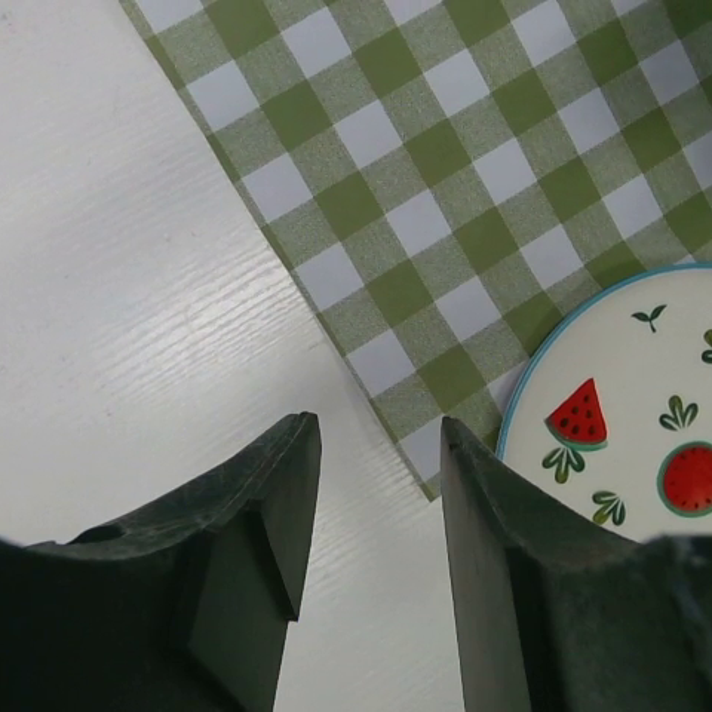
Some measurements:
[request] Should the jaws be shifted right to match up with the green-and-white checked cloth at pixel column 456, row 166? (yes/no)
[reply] Yes
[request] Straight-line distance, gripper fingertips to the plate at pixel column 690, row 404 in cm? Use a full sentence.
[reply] The separation between the fingertips and the plate at pixel column 690, row 404 measures 21.5 centimetres.
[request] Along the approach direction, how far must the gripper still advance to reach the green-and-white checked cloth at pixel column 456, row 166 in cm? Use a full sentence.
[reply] Measured along the approach axis, the fingertips are short of the green-and-white checked cloth at pixel column 456, row 166 by 16.8 centimetres.
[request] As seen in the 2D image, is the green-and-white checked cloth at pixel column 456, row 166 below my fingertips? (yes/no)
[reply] No.
